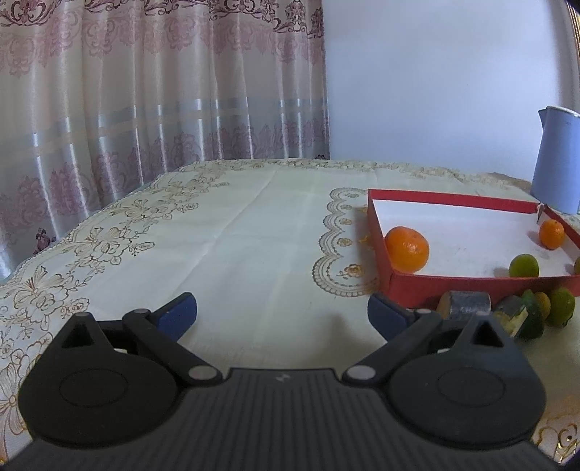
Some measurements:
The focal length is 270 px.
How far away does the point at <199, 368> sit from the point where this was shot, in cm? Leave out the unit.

6.2

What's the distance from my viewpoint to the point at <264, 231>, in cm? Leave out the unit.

32.5

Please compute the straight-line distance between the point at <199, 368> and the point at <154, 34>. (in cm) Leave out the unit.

93.1

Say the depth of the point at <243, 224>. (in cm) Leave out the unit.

34.4

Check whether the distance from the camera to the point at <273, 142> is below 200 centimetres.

yes

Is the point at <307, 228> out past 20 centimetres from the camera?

yes

